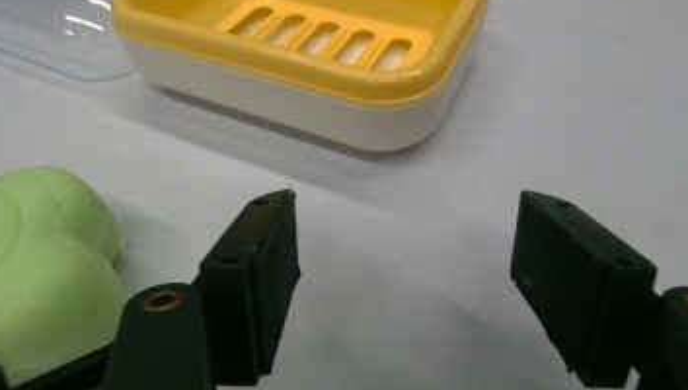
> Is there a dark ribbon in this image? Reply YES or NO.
NO
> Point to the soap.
(24, 266)
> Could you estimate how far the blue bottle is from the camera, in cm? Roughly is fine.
not found
